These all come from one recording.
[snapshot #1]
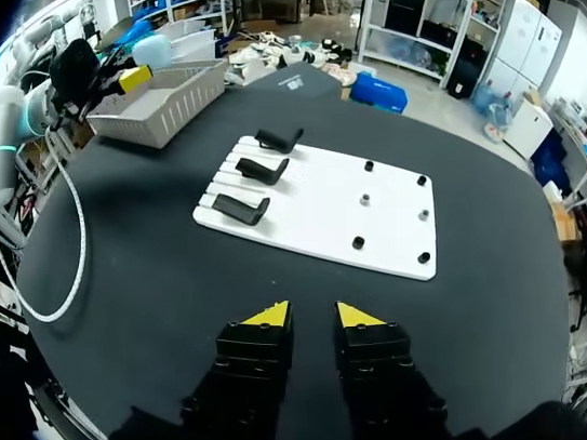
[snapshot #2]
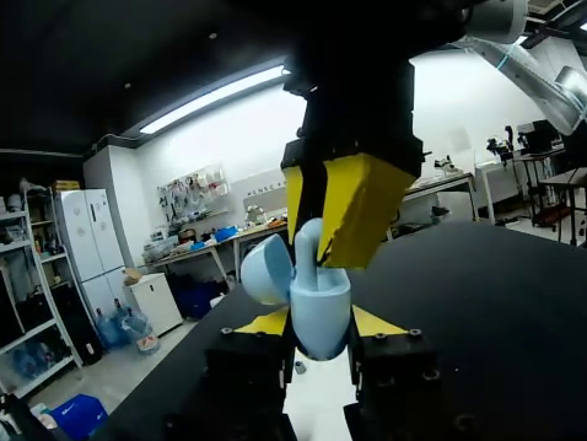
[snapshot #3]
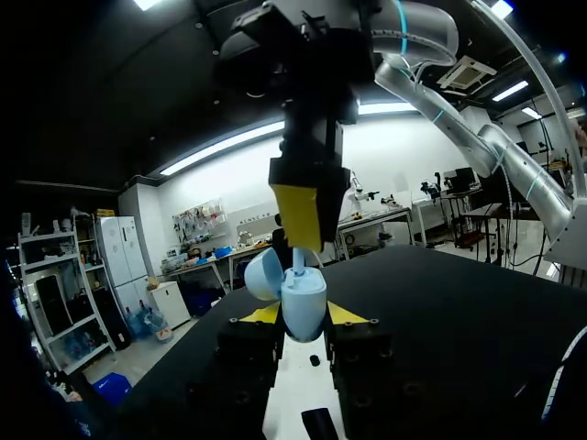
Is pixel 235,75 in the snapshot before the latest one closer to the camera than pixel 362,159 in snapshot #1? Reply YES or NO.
NO
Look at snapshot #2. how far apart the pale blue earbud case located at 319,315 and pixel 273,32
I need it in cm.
341.8 cm
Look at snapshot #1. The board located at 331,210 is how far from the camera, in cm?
26.7 cm
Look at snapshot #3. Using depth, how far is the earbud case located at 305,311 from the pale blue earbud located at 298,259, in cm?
2.8 cm
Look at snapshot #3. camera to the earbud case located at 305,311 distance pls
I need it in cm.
9.6 cm
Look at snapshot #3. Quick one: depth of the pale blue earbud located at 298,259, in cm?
10.6 cm
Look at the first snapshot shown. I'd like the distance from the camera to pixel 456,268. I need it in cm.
22.7 cm
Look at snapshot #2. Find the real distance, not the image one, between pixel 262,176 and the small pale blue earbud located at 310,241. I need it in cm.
324.6 cm
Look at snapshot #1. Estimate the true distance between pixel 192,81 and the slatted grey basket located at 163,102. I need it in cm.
7.2 cm
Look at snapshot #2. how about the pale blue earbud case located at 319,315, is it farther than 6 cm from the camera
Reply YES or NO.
YES
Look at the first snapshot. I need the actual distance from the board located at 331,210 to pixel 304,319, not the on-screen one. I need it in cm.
12.8 cm
